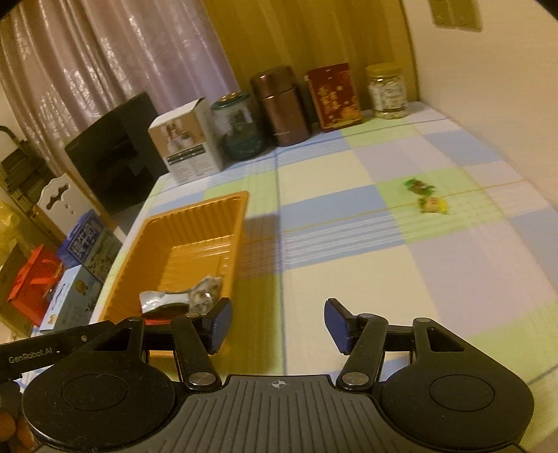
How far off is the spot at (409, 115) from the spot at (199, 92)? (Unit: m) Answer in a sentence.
The distance from the spot at (199, 92) to the spot at (409, 115) is 1.253 m.
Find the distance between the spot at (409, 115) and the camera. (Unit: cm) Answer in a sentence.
From the viewpoint of this photo, the spot at (409, 115) is 56.6 cm away.
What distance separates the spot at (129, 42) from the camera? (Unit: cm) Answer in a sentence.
In camera coordinates, the spot at (129, 42) has a depth of 103.2 cm.
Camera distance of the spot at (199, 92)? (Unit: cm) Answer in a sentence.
From the lens, the spot at (199, 92) is about 133.3 cm away.
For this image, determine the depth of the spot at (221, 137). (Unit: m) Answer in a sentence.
Seen from the camera, the spot at (221, 137) lies at a depth of 0.619 m.
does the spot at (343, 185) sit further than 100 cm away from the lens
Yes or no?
No.
